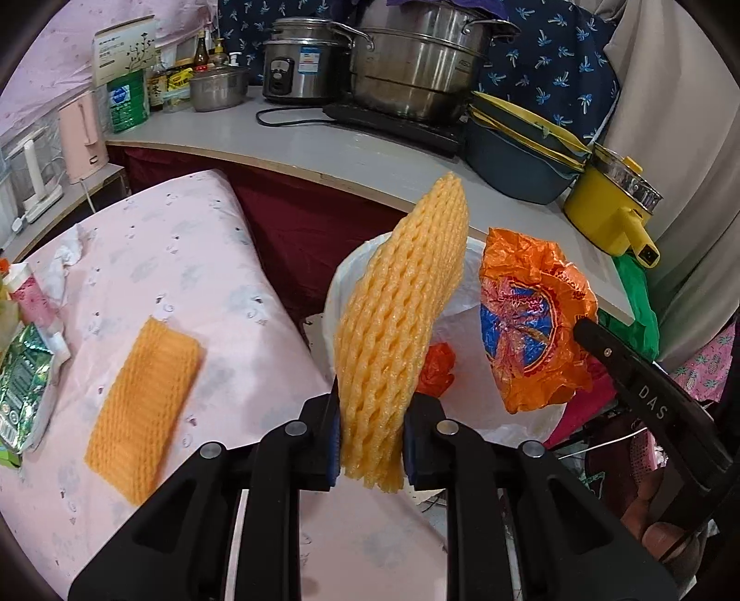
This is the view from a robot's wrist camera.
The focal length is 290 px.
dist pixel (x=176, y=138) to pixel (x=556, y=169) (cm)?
70.1
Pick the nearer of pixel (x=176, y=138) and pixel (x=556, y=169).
pixel (x=556, y=169)
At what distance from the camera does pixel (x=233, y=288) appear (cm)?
23.5
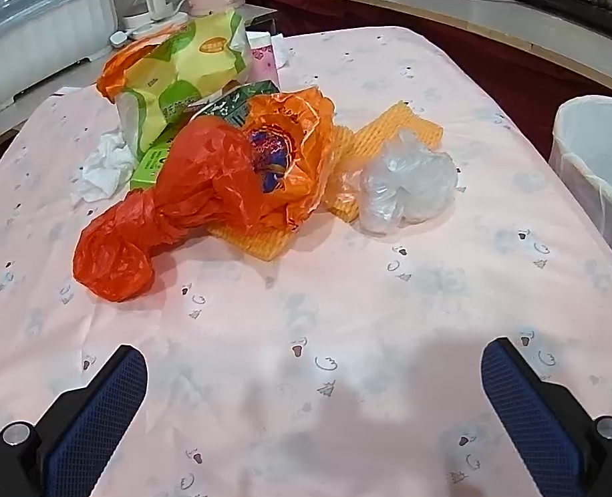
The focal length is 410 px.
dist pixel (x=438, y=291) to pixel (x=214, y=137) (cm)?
17.8
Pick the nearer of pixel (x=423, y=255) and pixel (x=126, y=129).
pixel (x=423, y=255)
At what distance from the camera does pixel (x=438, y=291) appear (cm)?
26.0
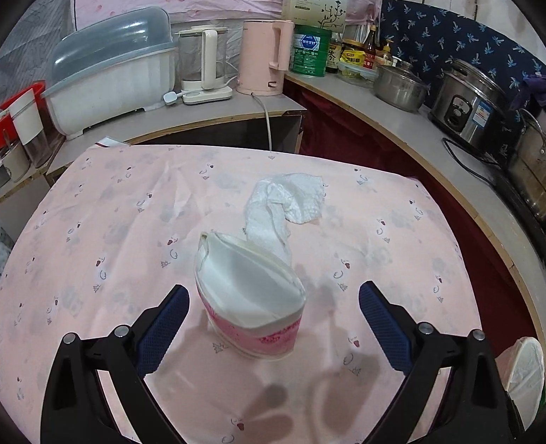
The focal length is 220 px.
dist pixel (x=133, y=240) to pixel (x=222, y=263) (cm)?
15.6
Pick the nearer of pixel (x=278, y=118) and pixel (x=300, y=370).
pixel (x=300, y=370)
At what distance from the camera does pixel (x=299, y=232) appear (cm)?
21.6
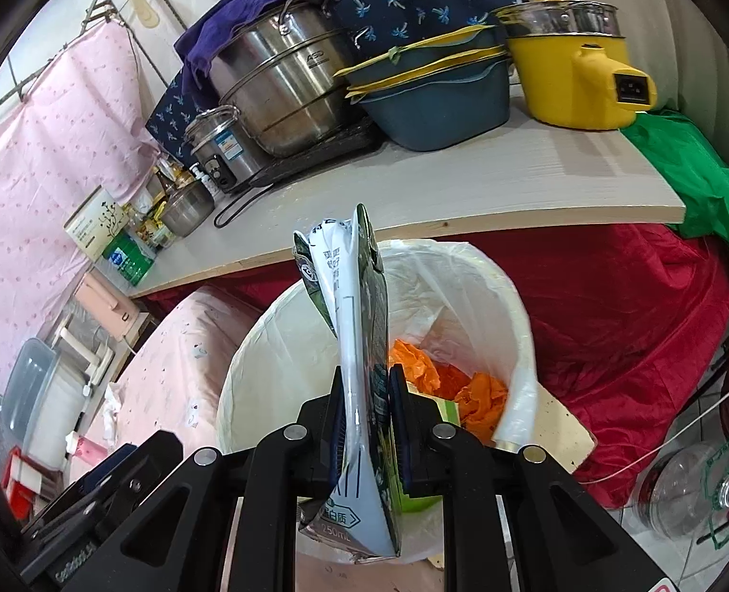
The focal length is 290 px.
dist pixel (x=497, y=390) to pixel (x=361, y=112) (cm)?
48.4
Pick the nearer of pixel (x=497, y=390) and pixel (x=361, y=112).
pixel (x=497, y=390)
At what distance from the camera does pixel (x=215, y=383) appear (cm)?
29.8
